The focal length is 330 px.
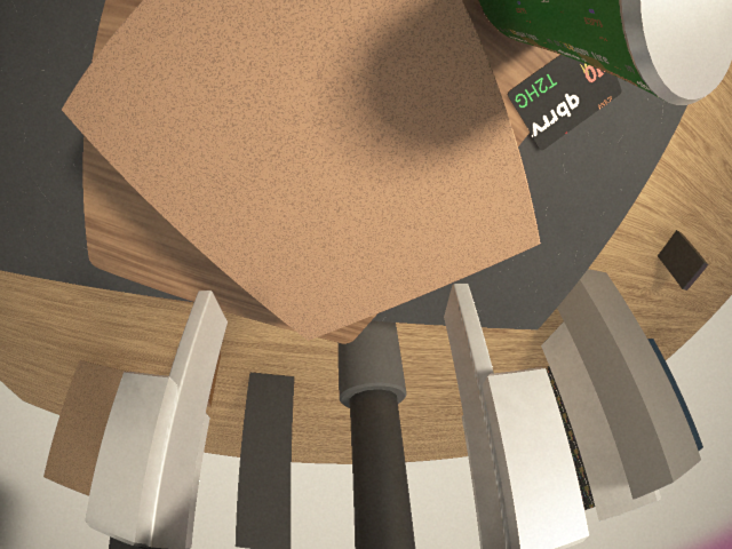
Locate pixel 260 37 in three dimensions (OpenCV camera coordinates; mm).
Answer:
(-42, -95, 104)

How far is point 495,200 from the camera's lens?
0.169m

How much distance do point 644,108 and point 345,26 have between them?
0.240 meters

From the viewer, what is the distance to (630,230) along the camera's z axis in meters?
1.364

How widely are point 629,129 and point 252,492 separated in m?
2.023

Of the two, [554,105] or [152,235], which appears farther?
[152,235]

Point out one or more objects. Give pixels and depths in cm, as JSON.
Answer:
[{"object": "card", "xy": [562, 97], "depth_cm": 17.3}, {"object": "box", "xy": [315, 145], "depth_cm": 14.2}]

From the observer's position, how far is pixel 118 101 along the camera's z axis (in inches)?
4.34

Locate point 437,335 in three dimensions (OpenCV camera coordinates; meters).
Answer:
(0.410, 0.351, 1.848)

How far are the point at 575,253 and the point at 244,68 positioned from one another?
1.031 ft

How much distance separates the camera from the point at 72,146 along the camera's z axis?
0.544 ft

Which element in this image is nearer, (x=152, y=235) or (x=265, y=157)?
(x=265, y=157)

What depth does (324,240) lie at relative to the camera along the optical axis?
182 millimetres

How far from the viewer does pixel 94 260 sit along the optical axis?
0.241m

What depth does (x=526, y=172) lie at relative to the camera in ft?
0.715

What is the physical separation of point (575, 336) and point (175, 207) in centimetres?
175.2

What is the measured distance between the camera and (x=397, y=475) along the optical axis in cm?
31.5

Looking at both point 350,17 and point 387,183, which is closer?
point 350,17
